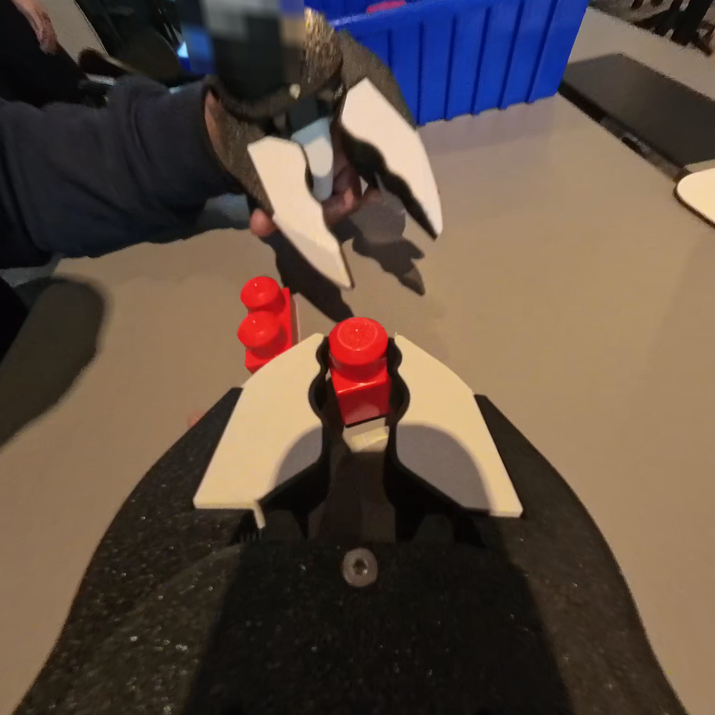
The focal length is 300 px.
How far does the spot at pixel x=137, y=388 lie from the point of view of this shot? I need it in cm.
21.8
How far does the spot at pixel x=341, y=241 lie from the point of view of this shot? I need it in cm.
27.3
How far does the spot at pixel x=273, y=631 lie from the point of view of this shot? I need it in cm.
4.3
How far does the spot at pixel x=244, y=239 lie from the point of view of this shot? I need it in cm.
29.3
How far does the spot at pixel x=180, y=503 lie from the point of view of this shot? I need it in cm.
6.2
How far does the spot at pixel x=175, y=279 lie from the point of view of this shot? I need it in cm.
27.6
